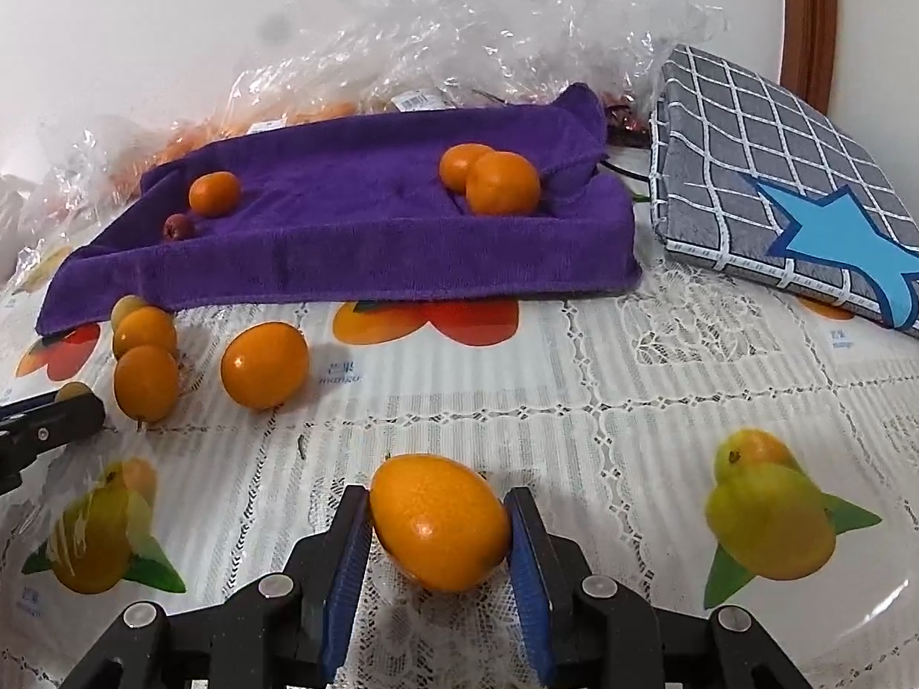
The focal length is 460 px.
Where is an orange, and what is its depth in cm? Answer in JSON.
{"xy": [442, 523], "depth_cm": 9.7}
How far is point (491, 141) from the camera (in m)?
0.33
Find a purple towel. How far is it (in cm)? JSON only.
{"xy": [401, 244], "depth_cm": 19.4}
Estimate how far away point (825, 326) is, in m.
0.17
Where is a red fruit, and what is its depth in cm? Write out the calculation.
Position in the image: (467, 322)
Edges: (432, 324), (517, 322)
Apparent size = √((517 − 432)² + (324 − 322)²) = 85 px
Actual size ≈ 3.6 cm
Distance = focal length × actual size / apparent size = 460 × 3.6 / 85 = 19.5 cm
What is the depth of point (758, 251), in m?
0.19
